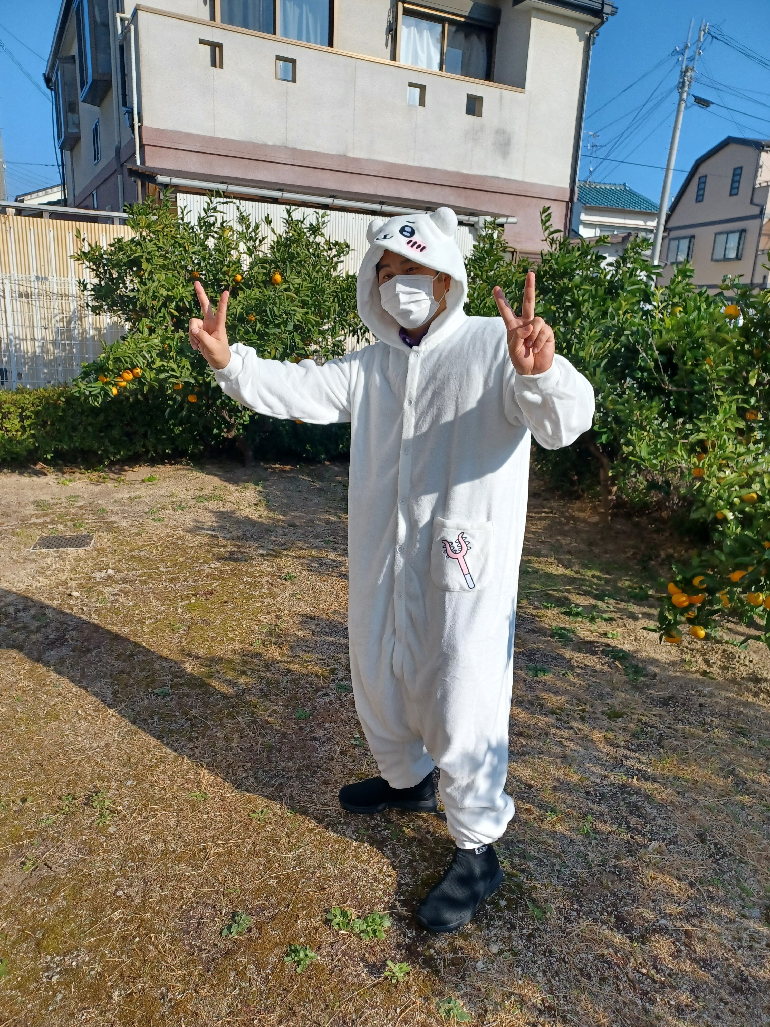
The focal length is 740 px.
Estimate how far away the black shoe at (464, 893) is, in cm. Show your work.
Edges: (491, 845), (435, 932)
Physical span across the line of sight ≈ 27.3 cm
Span in the image = √((491 − 435)² + (932 − 845)²) = 103 px
Distance from the camera = focal length × physical span / span in the image = 740 × 27.3 / 103 = 196.1 cm
